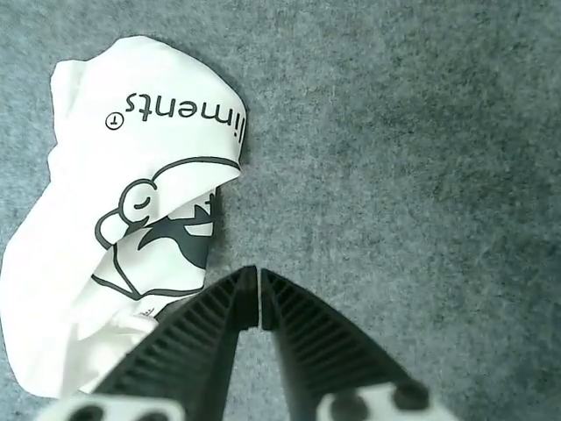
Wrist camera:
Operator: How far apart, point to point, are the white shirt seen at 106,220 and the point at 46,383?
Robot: 3.9 in
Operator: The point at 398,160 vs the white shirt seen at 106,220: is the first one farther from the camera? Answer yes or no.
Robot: Yes
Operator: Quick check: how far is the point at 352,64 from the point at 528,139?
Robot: 4.7 in
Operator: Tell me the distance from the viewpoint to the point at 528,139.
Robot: 9.7 in
